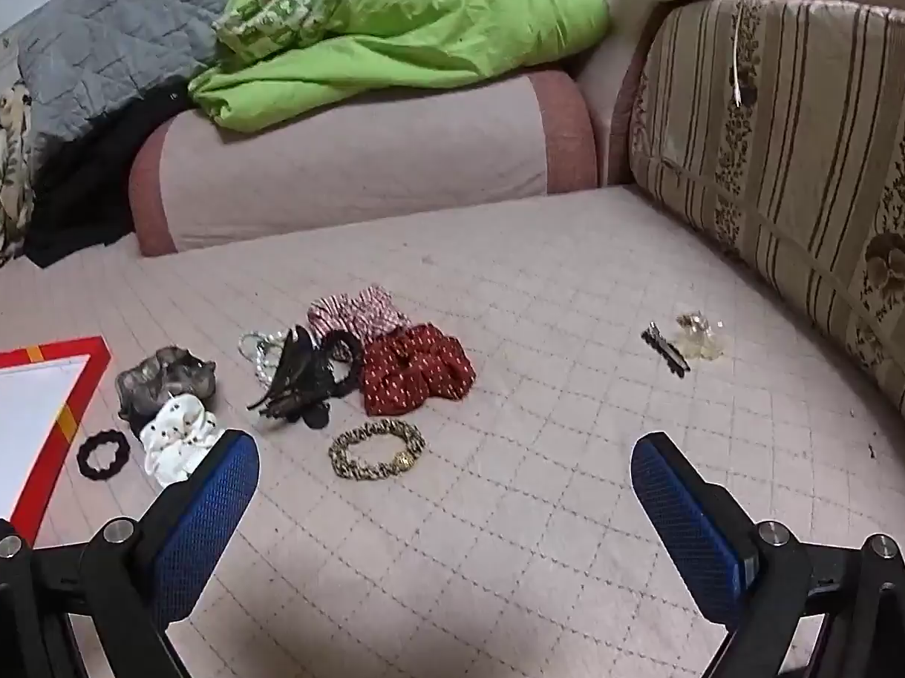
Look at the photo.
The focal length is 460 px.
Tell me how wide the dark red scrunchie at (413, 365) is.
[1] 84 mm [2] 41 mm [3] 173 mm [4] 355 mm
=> [1] 84 mm
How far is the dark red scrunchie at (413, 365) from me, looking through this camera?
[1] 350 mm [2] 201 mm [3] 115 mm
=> [1] 350 mm
